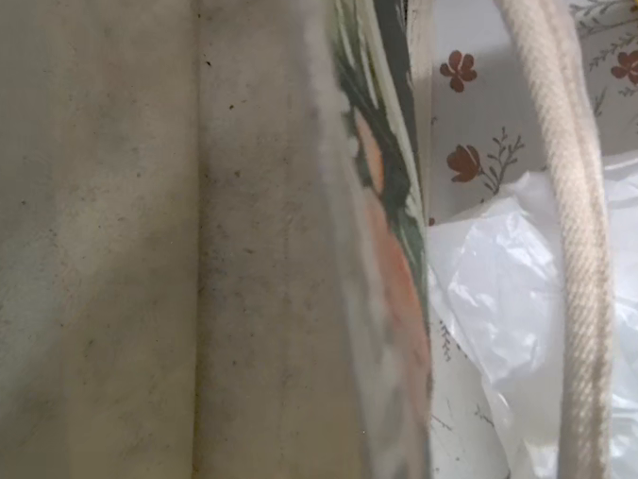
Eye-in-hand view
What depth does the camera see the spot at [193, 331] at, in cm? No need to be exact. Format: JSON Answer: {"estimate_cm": 27}
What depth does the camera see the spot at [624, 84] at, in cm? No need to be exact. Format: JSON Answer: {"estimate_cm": 25}
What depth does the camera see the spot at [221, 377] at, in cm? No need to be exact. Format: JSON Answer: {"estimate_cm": 26}
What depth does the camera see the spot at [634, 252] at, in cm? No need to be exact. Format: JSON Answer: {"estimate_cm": 19}
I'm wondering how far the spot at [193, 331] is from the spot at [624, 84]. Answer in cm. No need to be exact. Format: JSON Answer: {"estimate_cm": 20}
